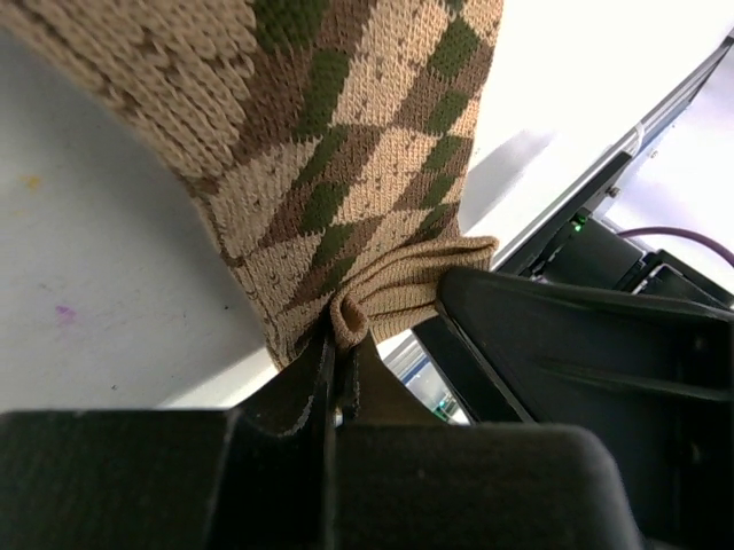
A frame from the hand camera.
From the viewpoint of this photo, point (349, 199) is 3.9 inches away.
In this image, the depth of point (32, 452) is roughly 1.3 inches.
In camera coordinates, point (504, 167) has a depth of 7.6 inches.
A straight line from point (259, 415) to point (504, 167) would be 6.2 inches long.
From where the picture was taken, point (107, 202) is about 2.6 inches away.
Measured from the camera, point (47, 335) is 2.9 inches away.
